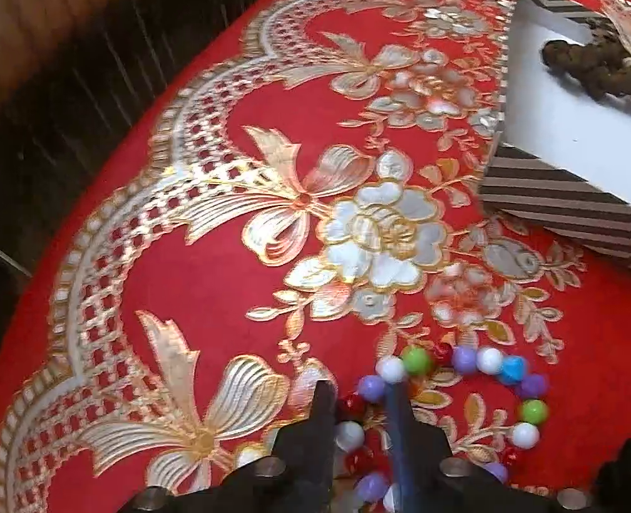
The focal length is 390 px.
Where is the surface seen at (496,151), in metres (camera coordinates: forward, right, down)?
(0.126, 0.064, -0.040)

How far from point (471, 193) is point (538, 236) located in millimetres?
35

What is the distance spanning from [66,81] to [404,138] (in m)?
0.277

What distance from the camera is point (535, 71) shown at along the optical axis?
0.666 feet

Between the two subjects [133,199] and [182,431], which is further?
[133,199]

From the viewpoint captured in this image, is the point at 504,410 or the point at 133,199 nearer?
the point at 504,410

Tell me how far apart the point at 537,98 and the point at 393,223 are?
5.20 inches

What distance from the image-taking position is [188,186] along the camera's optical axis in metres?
0.174

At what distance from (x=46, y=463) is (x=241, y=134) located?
18.0 centimetres

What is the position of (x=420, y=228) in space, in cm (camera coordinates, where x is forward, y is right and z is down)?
(15.4, 4.2, -1.2)

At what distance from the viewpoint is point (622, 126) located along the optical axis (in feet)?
0.595

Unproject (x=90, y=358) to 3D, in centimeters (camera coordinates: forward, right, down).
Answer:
(14.0, -9.7, 3.9)

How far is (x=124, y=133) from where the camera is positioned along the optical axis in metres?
0.341

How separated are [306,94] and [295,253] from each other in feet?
0.324

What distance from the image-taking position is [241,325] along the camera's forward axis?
0.141 meters

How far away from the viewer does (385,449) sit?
0.116 meters

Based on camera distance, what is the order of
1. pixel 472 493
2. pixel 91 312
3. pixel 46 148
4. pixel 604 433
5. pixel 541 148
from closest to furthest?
pixel 472 493 → pixel 604 433 → pixel 91 312 → pixel 541 148 → pixel 46 148

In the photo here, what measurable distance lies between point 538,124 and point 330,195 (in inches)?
4.89

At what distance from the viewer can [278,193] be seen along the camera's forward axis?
0.167 meters

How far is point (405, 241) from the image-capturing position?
0.151 meters

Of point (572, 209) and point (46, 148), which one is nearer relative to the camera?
point (572, 209)

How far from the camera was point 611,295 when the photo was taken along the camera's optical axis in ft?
0.435

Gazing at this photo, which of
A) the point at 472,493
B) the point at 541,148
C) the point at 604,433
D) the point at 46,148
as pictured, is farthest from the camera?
the point at 46,148
